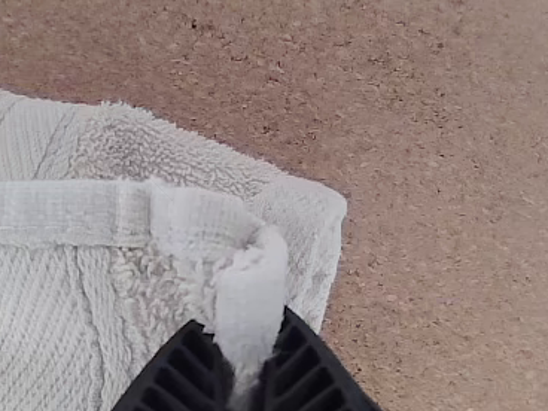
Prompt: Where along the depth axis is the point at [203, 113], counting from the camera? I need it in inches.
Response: 8.4

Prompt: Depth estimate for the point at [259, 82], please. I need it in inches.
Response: 8.5

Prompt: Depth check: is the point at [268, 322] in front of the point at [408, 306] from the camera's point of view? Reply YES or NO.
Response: YES

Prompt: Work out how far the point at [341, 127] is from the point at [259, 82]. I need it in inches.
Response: 1.0

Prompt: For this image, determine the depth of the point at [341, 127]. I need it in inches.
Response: 8.5

